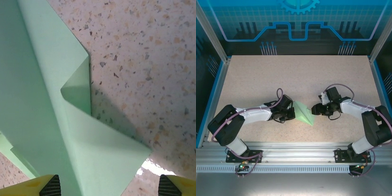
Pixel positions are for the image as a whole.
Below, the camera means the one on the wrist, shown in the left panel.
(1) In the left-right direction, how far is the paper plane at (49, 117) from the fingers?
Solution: Something like 48 mm to the left.
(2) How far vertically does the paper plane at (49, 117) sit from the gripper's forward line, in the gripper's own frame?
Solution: Jog 4 mm up.
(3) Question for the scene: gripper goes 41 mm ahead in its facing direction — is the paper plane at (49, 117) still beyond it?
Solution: yes
